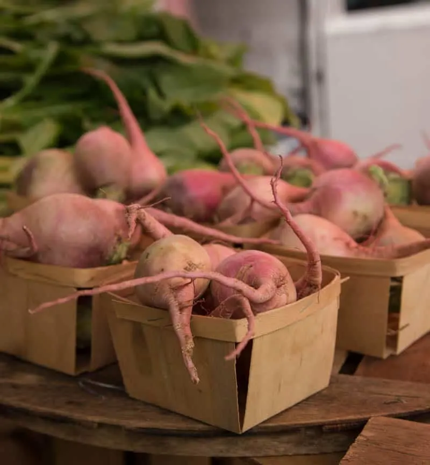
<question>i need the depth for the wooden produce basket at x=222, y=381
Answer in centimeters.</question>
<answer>Somewhere near 62.0cm.</answer>
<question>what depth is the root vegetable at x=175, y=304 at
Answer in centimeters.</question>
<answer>Roughly 61.1cm from the viewpoint.</answer>
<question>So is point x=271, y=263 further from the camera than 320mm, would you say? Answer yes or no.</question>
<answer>yes</answer>
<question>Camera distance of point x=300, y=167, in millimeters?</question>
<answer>It's roughly 885mm from the lens.</answer>
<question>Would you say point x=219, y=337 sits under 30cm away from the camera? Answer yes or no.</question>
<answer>no</answer>
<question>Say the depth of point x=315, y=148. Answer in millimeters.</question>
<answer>Estimated at 917mm.</answer>
